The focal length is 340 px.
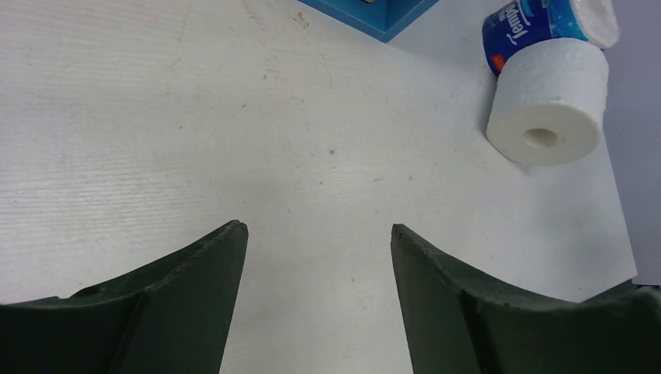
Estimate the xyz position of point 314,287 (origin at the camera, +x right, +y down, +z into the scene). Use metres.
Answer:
(-0.012, 0.079, 0.276)

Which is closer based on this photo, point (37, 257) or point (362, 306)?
point (37, 257)

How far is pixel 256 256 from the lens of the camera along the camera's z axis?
256 mm

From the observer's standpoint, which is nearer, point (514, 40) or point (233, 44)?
point (233, 44)

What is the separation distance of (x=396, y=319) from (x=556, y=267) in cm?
28.3

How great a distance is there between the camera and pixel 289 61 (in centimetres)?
29.8

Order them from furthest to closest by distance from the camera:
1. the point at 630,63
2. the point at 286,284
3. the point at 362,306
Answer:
the point at 630,63 > the point at 362,306 > the point at 286,284

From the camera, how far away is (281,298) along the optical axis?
261 mm

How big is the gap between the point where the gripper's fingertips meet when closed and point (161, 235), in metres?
0.134

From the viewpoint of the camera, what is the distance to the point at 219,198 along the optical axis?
0.820ft

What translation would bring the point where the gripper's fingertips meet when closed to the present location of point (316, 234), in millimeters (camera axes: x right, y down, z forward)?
(-5, 19, 135)

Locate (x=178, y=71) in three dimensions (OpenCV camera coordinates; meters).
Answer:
(-0.112, -0.089, 0.250)

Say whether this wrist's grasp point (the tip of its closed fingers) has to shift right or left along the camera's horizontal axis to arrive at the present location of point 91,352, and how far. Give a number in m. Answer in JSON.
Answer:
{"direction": "left", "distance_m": 0.035}

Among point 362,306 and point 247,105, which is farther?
point 362,306

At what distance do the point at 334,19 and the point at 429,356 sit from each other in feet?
1.059

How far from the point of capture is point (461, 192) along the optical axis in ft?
1.251

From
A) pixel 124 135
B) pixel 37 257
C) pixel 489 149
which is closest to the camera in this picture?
pixel 37 257

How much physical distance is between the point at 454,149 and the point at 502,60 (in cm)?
15.2

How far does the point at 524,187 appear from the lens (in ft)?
1.459

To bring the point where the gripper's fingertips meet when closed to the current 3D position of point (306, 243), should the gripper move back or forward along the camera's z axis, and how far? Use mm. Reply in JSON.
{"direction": "forward", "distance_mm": 129}

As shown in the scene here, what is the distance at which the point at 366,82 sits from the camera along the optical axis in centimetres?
33.8

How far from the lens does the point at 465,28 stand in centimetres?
43.8

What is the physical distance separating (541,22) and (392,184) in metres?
0.267

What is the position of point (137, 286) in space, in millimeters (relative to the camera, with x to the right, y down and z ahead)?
(-44, 22, 78)

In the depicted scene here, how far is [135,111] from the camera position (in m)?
0.231

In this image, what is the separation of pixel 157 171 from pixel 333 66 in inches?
7.26

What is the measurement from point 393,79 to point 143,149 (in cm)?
25.0
